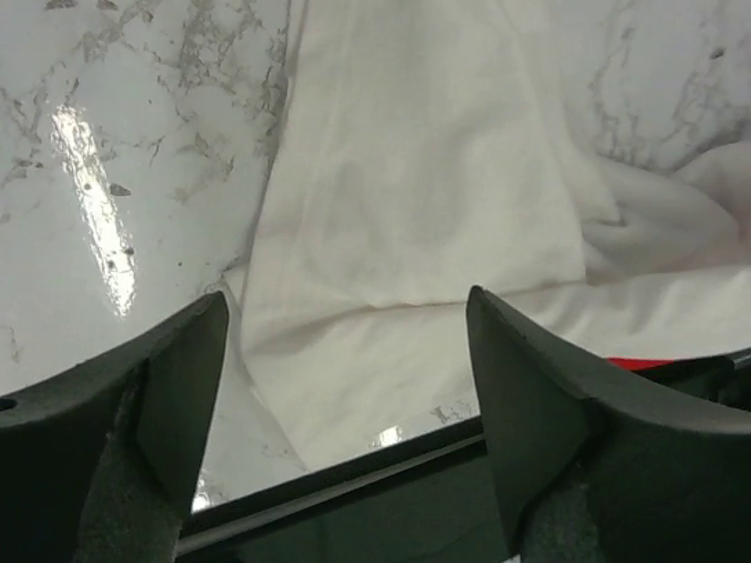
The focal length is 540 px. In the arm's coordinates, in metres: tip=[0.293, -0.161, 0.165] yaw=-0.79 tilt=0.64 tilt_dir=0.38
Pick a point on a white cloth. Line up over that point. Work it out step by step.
White cloth: pixel (432, 173)
Where the gripper would land: (264, 183)
Gap right in the picture ≈ 0.099 m
Gap up in the picture ≈ 0.002 m
Picture right, in the arm's axes = (cos(yaw), sin(yaw)) = (cos(-0.79), sin(-0.79)) = (0.704, -0.710)
Picture up, in the arm's axes = (-sin(yaw), cos(yaw)) = (0.710, 0.704)
Move = gap right × picture right + gap up × picture up = 0.099 × (0.704, -0.710) + 0.002 × (0.710, 0.704) = (0.071, -0.069) m
Goal = tip + move = (0.293, -0.161) + (0.071, -0.069) = (0.364, -0.230) m
Distance to move = √(0.071² + (-0.069)²) = 0.099 m
Already lined up (within 0.02 m)? 0.099 ≥ 0.02, so no
